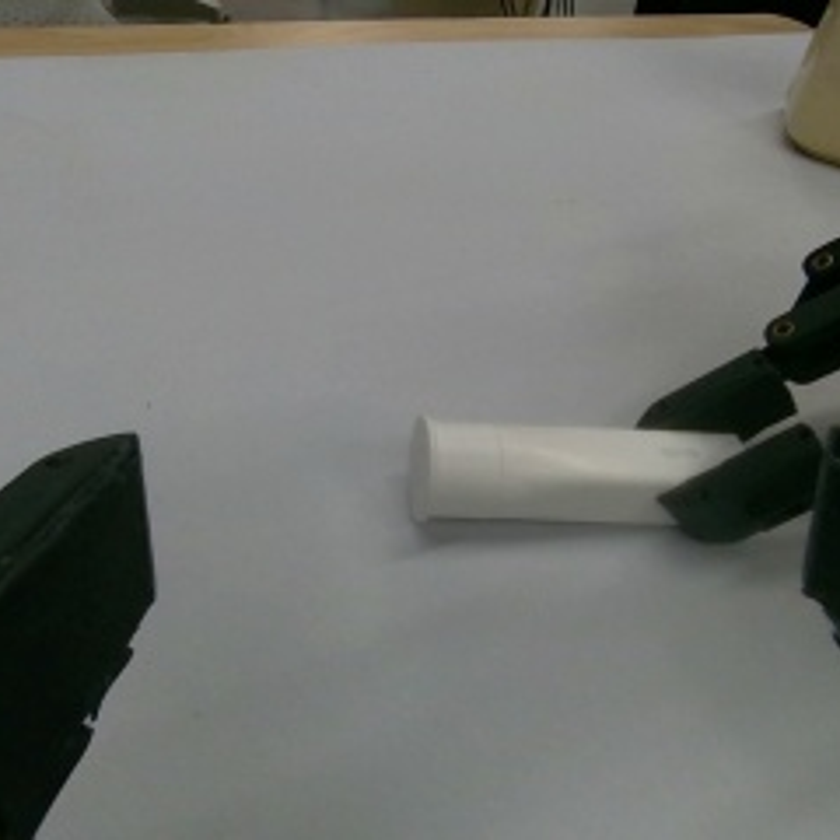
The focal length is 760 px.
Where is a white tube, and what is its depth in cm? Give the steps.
Pixel: (551, 474)
Edges: (571, 521), (576, 430)
Span in pixels = √((576 - 571)² + (521 - 430)²) = 91 px
True span ≈ 2.3 cm
Depth = focal length × true span / span in pixels = 760 × 2.3 / 91 = 19.2 cm
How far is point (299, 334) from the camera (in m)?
0.246
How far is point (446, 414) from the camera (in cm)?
22.9
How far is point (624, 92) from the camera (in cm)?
42.4
